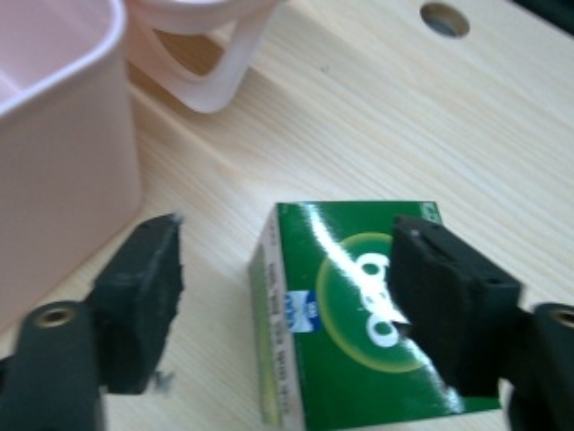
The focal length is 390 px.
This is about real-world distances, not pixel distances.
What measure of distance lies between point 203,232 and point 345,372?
0.402 feet

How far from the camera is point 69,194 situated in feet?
0.490

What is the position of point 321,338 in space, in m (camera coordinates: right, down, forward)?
(0.012, 0.044, 0.142)

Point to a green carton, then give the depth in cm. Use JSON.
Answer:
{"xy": [347, 306], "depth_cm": 14.9}

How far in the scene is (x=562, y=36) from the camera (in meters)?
0.411

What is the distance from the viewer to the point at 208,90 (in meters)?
0.260

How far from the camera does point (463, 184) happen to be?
294mm

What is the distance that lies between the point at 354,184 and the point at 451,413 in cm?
15.8

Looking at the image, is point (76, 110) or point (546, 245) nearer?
point (76, 110)

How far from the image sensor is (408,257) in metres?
0.092

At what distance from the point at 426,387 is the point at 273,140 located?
17.9cm

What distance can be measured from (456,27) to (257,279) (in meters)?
0.337

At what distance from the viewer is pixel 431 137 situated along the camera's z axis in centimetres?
30.7

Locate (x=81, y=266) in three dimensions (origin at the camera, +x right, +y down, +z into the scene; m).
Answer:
(-0.112, 0.028, 0.203)

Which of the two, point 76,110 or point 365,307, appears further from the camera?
point 365,307

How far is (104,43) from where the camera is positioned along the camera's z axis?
0.391 ft

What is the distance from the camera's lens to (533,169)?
31.8 centimetres

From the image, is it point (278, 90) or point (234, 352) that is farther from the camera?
point (278, 90)
